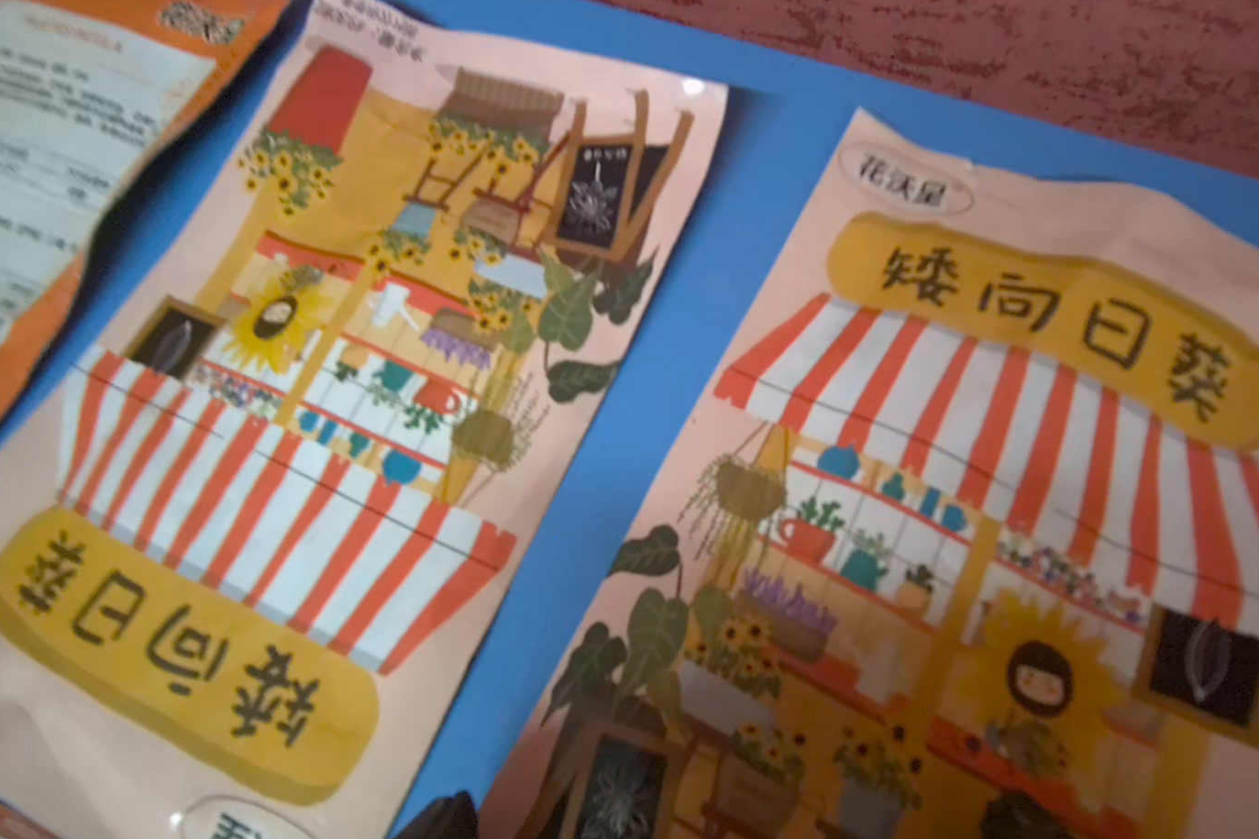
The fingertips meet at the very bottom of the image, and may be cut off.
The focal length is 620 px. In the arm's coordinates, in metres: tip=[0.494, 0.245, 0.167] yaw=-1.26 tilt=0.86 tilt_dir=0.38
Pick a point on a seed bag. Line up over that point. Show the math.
Seed bag: pixel (1040, 536)
Going straight down, the gripper lands at: (721, 833)
Error right in the picture ≈ 0.056 m
Error up in the picture ≈ 0.044 m
Picture right, in the arm's axes = (cos(yaw), sin(yaw)) = (cos(-1.26), sin(-1.26)) = (0.306, -0.952)
Picture up, in the arm's axes = (-sin(yaw), cos(yaw)) = (0.952, 0.306)
Move = error right × picture right + error up × picture up = 0.056 × (0.306, -0.952) + 0.044 × (0.952, 0.306) = (0.059, -0.040) m
Goal = tip + move = (0.494, 0.245) + (0.059, -0.040) = (0.553, 0.205) m
Distance to move = √(0.059² + (-0.040)²) = 0.071 m
Lined up to begin with (within 0.02 m)? 0.071 ≥ 0.02, so no
